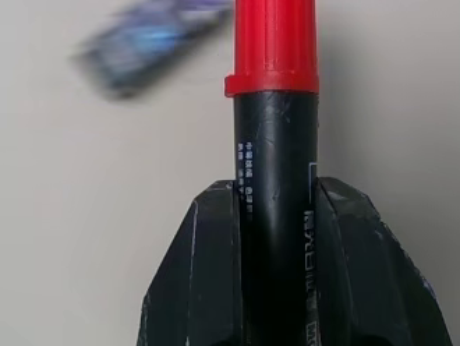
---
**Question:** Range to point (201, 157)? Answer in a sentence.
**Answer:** From the lens, point (201, 157) is about 16.7 cm away.

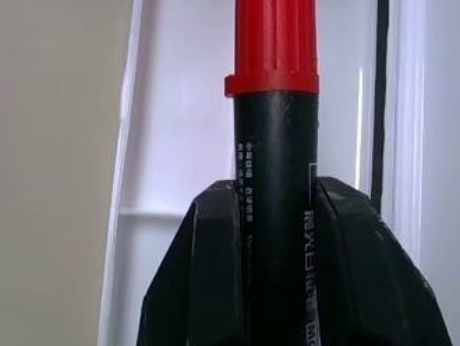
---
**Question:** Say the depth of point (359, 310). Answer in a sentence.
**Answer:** The camera depth at point (359, 310) is 8.0 cm.

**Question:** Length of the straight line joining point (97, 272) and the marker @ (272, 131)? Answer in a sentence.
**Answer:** The distance from point (97, 272) to the marker @ (272, 131) is 9.4 cm.

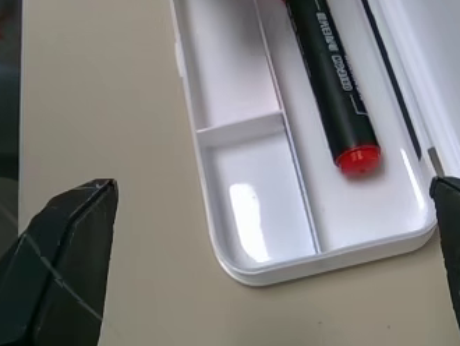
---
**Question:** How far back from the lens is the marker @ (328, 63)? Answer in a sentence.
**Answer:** The marker @ (328, 63) is at a depth of 22.3 cm.

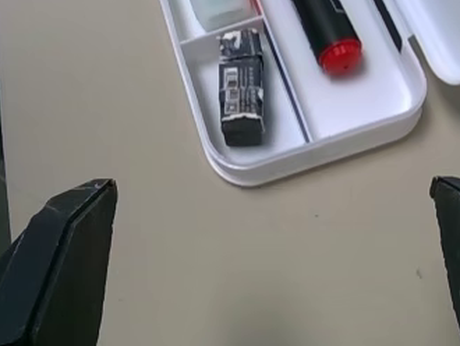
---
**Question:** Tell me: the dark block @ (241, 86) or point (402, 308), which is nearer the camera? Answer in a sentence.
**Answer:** Looking at the dark block @ (241, 86) and point (402, 308), what sits nearer the lens is point (402, 308).

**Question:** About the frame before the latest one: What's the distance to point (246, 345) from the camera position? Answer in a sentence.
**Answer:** Point (246, 345) is at a depth of 19.9 cm.

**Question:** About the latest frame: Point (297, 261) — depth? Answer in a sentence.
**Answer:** The picture puts point (297, 261) at a depth of 19.5 cm.

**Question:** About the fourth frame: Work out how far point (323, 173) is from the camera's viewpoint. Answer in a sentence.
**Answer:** Point (323, 173) appears at a camera distance of 20.6 cm.

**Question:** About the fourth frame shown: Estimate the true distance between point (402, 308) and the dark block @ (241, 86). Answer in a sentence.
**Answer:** The 3D distance between point (402, 308) and the dark block @ (241, 86) comes to 9.8 cm.

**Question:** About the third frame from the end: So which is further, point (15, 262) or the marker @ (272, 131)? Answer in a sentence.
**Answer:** Ranking point (15, 262) and the marker @ (272, 131) by depth, the farther comes out as point (15, 262).

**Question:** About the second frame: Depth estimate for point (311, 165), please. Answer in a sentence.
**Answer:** Seen from the camera, point (311, 165) lies at a depth of 11.2 cm.

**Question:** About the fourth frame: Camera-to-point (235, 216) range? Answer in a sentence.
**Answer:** The camera sees point (235, 216) at a depth of 20.4 cm.

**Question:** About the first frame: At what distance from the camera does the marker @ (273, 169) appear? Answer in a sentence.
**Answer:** Relative to the camera, the marker @ (273, 169) sits at a depth of 10.9 cm.

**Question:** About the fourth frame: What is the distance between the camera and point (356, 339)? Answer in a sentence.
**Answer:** The camera is separated from point (356, 339) by 18.2 cm.

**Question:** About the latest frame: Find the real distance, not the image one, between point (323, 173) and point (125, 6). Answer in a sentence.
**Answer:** In the real scene, point (323, 173) and point (125, 6) are separated by 12.1 cm, point to point.

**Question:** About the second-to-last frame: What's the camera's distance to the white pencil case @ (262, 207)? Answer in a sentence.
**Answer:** Looking through the camera, the white pencil case @ (262, 207) is about 21.6 cm away.

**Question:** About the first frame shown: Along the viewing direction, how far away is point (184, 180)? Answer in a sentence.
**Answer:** Point (184, 180) appears at a camera distance of 16.7 cm.

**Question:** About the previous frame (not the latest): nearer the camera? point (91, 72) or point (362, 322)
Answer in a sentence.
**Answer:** Depth-wise, of point (91, 72) and point (362, 322), the nearer is point (362, 322).

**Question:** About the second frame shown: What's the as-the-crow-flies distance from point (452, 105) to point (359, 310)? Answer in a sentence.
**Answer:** The estimated distance from point (359, 310) to point (452, 105) is 11.0 cm.

